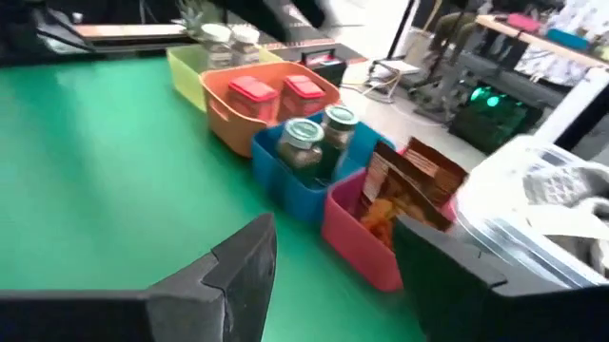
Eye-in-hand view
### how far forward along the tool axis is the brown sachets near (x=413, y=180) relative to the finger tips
Looks like 206 mm.

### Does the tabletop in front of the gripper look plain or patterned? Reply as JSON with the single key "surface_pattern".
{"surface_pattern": "plain"}

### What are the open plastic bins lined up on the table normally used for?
They are normally used for holding and sorting small items.

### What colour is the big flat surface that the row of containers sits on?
Green

